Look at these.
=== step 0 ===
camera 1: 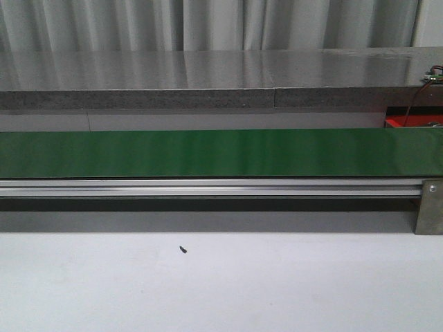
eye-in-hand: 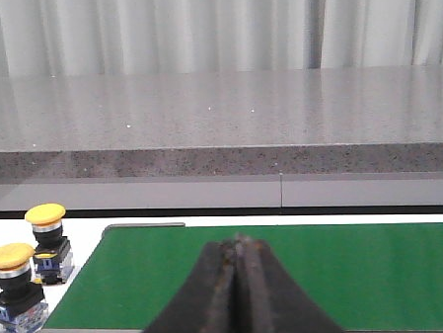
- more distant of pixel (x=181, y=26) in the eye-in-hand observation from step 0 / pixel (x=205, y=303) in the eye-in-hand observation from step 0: pixel (x=181, y=26) in the eye-in-hand observation from step 0
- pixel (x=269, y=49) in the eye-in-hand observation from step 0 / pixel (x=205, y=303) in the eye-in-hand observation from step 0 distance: 105 centimetres
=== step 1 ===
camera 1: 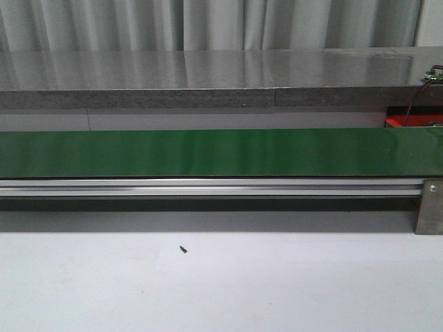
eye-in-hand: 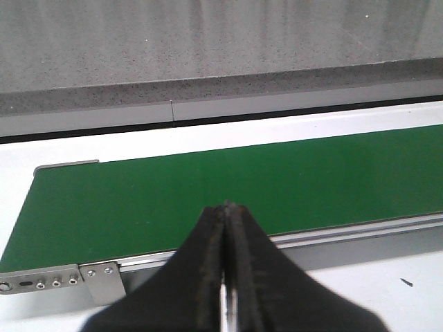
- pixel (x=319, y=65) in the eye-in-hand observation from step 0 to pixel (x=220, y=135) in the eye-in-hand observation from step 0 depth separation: 46 centimetres
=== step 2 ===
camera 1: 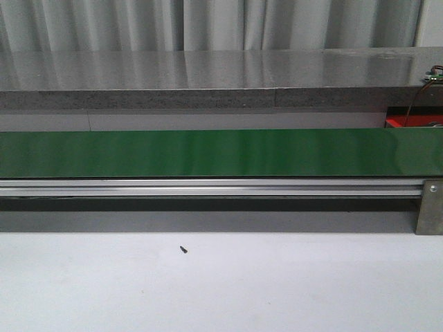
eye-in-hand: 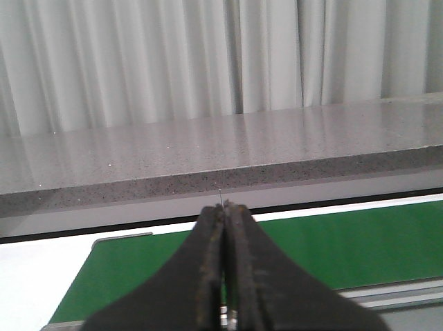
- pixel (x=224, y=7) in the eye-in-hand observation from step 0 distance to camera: 106 centimetres
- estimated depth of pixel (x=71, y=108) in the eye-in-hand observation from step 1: 56 centimetres
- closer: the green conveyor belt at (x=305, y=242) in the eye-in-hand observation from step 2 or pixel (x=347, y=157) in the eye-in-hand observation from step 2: the green conveyor belt at (x=305, y=242) in the eye-in-hand observation from step 2
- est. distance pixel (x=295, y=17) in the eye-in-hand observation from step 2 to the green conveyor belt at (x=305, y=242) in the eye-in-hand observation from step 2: 79 centimetres
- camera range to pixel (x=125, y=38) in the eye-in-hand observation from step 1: 71 centimetres
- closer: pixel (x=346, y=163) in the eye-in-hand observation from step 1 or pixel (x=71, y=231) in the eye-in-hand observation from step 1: pixel (x=71, y=231) in the eye-in-hand observation from step 1
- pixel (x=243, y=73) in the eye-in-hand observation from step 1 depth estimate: 57 centimetres
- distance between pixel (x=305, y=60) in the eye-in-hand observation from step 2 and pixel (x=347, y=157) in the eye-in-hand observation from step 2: 53 centimetres
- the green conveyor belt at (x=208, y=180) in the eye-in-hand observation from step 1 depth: 41 centimetres
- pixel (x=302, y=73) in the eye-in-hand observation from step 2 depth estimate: 107 centimetres
